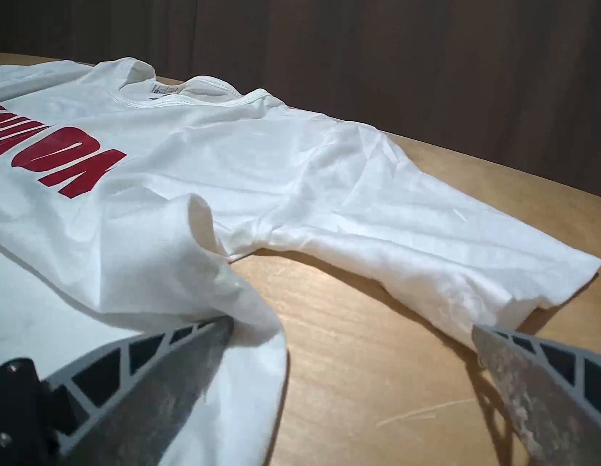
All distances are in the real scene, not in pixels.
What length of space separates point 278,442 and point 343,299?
64mm

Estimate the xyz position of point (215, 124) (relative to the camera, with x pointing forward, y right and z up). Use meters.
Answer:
(0.305, -0.074, 0.092)

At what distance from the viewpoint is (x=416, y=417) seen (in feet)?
0.34

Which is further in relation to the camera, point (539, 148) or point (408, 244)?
point (539, 148)

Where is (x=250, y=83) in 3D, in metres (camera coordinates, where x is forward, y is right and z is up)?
(1.047, -0.156, 0.445)

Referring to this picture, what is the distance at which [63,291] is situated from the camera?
0.424 ft

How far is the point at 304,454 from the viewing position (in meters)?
0.09

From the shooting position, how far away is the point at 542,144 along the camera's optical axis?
787 millimetres

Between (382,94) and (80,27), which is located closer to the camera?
(382,94)

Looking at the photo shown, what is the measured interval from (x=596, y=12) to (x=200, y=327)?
0.99m

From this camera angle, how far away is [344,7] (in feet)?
2.82

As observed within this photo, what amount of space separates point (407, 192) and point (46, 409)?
0.718 feet

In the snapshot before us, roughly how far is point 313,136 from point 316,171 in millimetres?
73

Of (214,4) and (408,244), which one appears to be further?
(214,4)

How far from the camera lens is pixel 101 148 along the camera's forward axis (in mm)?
236

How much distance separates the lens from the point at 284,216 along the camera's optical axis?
0.629ft

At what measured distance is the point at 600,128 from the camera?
70.2 centimetres

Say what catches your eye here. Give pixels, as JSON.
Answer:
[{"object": "sleeve", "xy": [448, 252]}]
